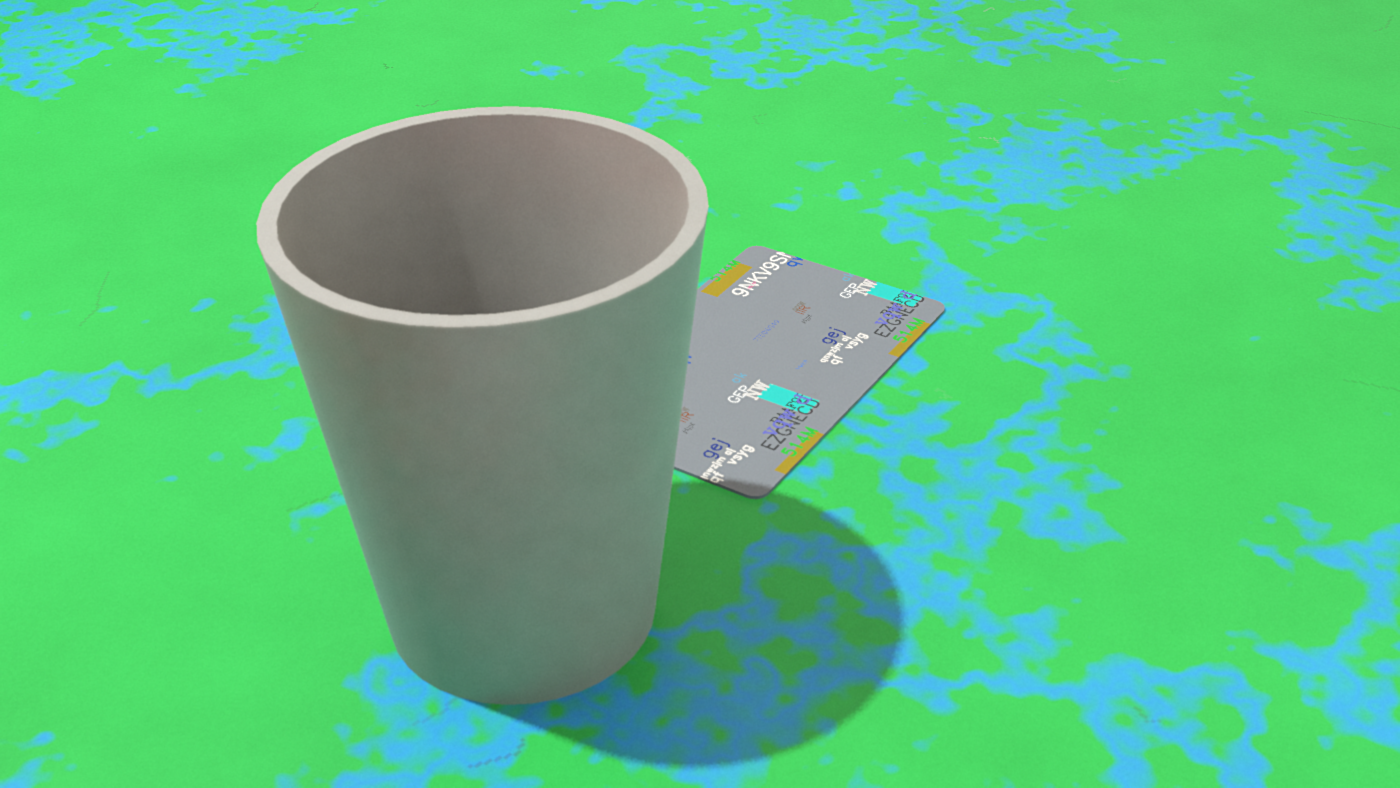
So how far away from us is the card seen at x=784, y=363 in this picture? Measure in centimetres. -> 37.7 cm.
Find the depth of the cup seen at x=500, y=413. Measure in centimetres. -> 24.7 cm.
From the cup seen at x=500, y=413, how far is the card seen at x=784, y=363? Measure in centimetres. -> 13.9 cm.
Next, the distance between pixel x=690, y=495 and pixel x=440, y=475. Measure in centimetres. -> 9.2 cm.
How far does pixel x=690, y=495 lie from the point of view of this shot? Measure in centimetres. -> 34.0 cm.
